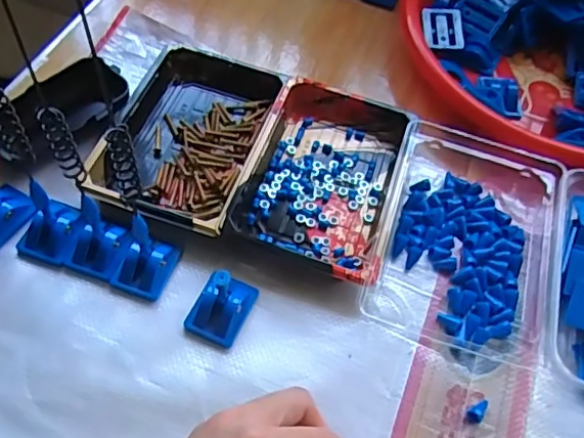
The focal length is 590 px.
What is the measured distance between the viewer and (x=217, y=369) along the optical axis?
0.363 meters

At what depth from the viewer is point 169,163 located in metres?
0.444

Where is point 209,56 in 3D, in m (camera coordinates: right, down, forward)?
(-0.069, -0.136, 0.493)

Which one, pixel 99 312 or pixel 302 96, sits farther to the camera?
pixel 302 96

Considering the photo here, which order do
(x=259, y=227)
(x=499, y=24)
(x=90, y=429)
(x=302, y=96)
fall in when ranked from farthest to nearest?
1. (x=499, y=24)
2. (x=302, y=96)
3. (x=259, y=227)
4. (x=90, y=429)

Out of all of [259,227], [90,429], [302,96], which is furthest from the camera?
[302,96]

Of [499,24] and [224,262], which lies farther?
[499,24]

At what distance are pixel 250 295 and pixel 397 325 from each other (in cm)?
10.0

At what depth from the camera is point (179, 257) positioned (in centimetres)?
40.1

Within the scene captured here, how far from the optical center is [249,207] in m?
0.424

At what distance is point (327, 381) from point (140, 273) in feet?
0.454

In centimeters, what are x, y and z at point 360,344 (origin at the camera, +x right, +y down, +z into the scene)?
(4.4, 8.1, 38.0)

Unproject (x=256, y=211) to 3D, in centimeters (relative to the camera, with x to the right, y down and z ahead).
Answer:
(-2.6, -0.6, 42.5)

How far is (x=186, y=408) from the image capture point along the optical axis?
347mm

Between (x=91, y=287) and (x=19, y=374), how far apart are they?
0.068m

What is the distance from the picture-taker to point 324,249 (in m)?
0.414

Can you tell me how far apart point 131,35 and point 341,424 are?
0.375 metres

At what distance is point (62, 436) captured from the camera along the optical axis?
13.02 inches

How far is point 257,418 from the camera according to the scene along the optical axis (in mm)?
303

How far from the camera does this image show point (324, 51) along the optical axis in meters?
0.545

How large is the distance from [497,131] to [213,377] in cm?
29.9

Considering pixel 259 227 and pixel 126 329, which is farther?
pixel 259 227

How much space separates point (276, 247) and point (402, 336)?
0.104 m
